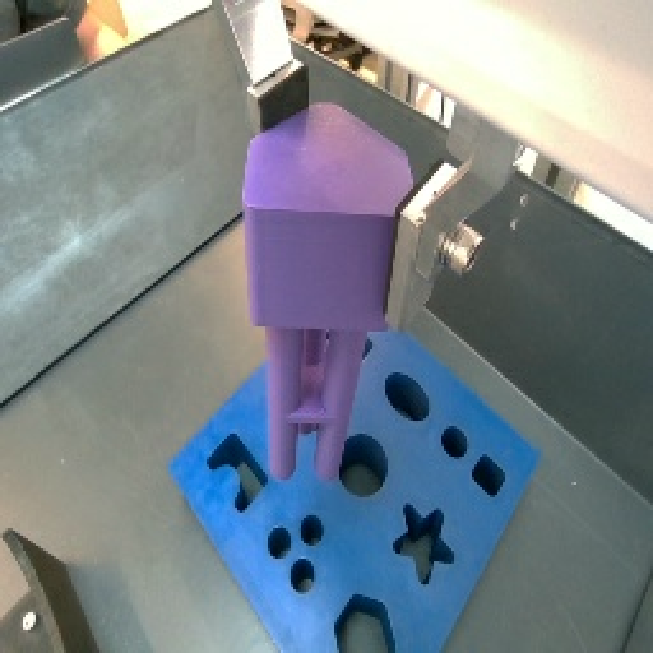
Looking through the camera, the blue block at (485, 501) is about 13 inches away.
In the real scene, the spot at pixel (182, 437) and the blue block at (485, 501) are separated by 11 inches, point to point.
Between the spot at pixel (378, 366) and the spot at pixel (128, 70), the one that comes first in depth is the spot at pixel (378, 366).
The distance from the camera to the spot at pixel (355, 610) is 13 inches.
